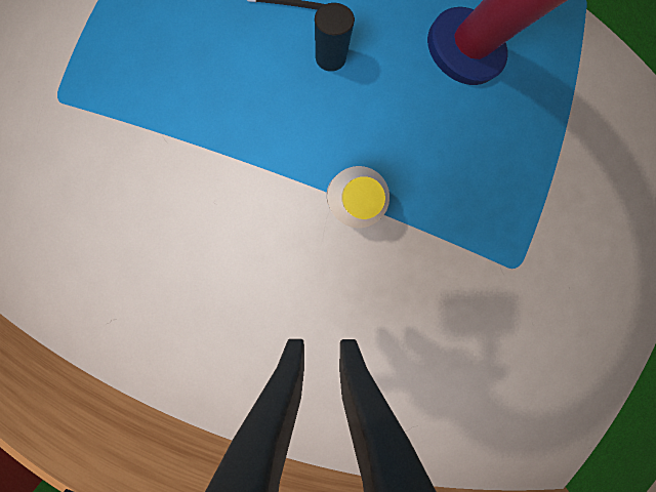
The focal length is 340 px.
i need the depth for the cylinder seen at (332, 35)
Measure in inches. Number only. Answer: 8.9
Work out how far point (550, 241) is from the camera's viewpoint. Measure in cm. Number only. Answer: 34.8
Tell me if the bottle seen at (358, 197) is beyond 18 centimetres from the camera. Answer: Yes.
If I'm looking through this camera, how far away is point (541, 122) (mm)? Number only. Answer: 323
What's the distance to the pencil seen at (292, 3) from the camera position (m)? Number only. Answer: 0.290
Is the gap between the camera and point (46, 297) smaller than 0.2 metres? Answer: No.
